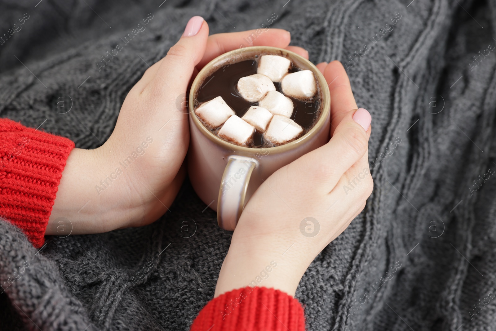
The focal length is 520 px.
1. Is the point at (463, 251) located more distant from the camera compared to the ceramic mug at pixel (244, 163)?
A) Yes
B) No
A
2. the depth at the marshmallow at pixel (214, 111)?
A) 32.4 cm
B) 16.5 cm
A
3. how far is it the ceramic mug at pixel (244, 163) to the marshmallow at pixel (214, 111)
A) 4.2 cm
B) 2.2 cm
A
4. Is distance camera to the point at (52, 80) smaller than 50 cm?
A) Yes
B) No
A
